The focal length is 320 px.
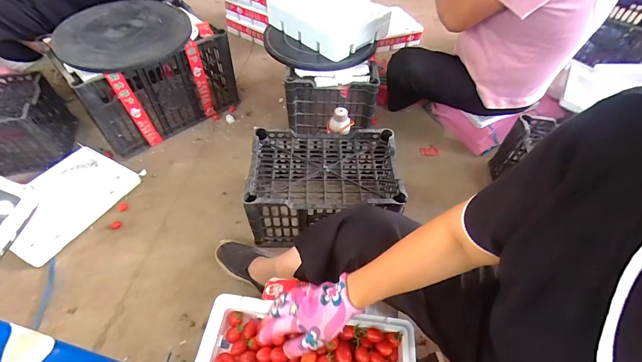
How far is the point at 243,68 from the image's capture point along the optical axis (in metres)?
1.38

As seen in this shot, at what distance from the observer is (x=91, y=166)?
1.01 meters

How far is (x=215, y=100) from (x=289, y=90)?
0.37 metres

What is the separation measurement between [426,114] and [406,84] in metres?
0.36

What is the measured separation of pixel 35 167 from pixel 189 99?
1.724 ft

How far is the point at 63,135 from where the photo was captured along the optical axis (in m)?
1.06

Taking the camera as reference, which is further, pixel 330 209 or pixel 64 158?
pixel 64 158

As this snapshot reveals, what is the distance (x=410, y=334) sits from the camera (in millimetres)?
531

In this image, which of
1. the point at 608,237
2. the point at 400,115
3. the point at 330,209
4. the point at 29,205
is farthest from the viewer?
the point at 400,115

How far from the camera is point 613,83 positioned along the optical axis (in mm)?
1193

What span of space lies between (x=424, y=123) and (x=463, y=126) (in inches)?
6.06

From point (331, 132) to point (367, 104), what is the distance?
0.15 m

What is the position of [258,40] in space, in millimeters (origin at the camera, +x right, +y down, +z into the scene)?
(-290, -650, 1456)

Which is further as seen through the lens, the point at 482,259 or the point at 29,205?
the point at 482,259

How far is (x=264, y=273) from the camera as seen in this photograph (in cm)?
76.3

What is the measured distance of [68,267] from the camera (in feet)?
2.69

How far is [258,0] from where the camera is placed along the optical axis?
1.32m

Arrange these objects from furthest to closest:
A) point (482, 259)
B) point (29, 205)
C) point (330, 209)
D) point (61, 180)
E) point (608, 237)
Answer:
point (61, 180) → point (330, 209) → point (482, 259) → point (29, 205) → point (608, 237)

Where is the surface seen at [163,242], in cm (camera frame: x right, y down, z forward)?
(-44.8, 17.4, 89.7)

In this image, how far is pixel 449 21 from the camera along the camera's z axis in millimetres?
843

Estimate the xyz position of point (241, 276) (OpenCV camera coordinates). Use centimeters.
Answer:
(-20.6, 24.5, 81.1)

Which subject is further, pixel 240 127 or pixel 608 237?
pixel 240 127

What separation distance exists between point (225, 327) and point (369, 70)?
2.697ft
